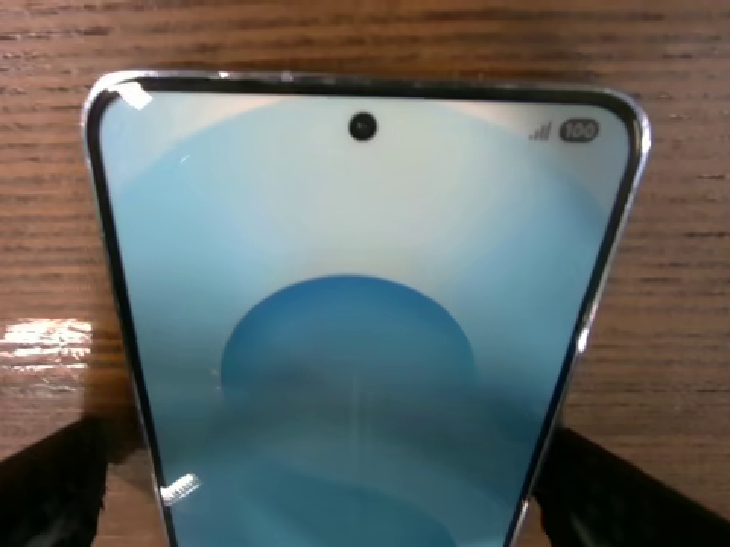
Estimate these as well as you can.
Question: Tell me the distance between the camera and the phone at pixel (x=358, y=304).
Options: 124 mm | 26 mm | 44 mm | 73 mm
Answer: 73 mm

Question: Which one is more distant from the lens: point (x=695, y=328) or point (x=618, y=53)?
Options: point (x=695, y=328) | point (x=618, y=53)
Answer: point (x=695, y=328)

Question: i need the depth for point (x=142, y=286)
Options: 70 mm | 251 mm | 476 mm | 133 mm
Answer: 70 mm

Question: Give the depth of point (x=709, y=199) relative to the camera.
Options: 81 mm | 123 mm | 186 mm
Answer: 81 mm

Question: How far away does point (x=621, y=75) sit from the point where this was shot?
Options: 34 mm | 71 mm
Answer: 71 mm

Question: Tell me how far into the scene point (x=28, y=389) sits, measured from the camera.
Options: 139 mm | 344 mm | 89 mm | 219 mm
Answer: 89 mm

